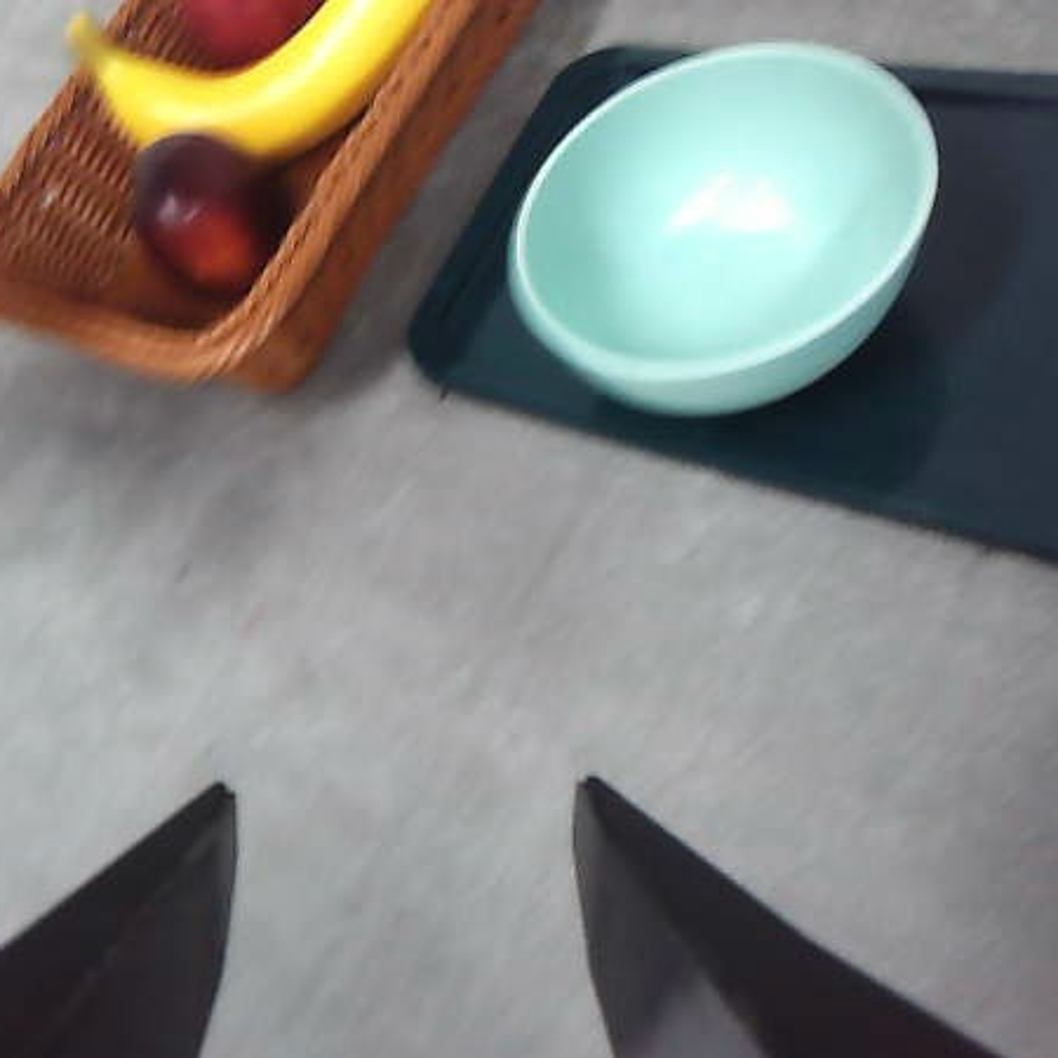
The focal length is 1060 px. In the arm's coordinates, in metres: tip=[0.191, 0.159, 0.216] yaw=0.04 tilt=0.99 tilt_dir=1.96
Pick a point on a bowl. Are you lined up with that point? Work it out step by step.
Bowl: at (722, 224)
Where the gripper would land if it went straight down: (745, 1027)
Gap right in the image ≈ 0.036 m (measured parallel to the ground, though from here the point appears left of the landing spot)
Gap up in the image ≈ 0.255 m
Image right, in the arm's axes = (cos(yaw), sin(yaw)) = (cos(0.04), sin(0.04)) = (0.999, 0.040)
Image up, in the arm's axes = (-sin(yaw), cos(yaw)) = (-0.040, 0.999)
Move = gap right × image right + gap up × image up = 0.036 × (0.999, 0.040) + 0.255 × (-0.040, 0.999) = (0.026, 0.256) m
Goal = tip + move = (0.191, 0.159) + (0.026, 0.256) = (0.217, 0.415) m
Distance to move = √(0.026² + 0.256²) = 0.257 m
Lined up (within 0.02 m)? 0.257 ≥ 0.02, so no
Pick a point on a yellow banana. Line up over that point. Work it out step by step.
Yellow banana: at (276, 83)
Where the gripper would land if it went straight down: (745, 1027)
Gap right in the image ≈ -0.121 m
Gap up in the image ≈ 0.361 m
Image right, in the arm's axes = (cos(yaw), sin(yaw)) = (cos(0.04), sin(0.04)) = (0.999, 0.040)
Image up, in the arm's axes = (-sin(yaw), cos(yaw)) = (-0.040, 0.999)
Move = gap right × image right + gap up × image up = -0.121 × (0.999, 0.040) + 0.361 × (-0.040, 0.999) = (-0.135, 0.356) m
Goal = tip + move = (0.191, 0.159) + (-0.135, 0.356) = (0.056, 0.515) m
Distance to move = √((-0.135)² + 0.356²) = 0.381 m
Lined up to begin with (within 0.02 m)? 0.381 ≥ 0.02, so no
